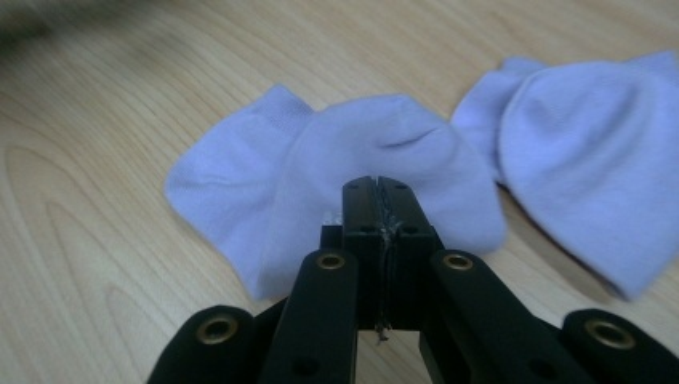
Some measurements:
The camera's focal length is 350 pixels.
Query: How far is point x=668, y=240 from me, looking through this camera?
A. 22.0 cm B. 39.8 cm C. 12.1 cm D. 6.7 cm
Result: C.
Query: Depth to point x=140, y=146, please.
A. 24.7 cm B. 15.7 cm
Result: B.
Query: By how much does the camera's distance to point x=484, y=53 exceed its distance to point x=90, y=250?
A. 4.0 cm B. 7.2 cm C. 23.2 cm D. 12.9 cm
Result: A.
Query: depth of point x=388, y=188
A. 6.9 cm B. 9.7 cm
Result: B.
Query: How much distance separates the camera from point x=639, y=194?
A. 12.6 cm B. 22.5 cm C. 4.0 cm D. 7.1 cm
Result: A.
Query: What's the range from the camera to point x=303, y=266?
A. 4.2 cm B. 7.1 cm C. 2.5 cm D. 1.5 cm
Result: B.
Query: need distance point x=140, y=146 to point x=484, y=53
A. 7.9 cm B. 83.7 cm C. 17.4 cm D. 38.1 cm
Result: C.
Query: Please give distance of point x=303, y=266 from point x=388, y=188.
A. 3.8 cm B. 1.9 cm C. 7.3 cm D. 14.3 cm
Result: A.
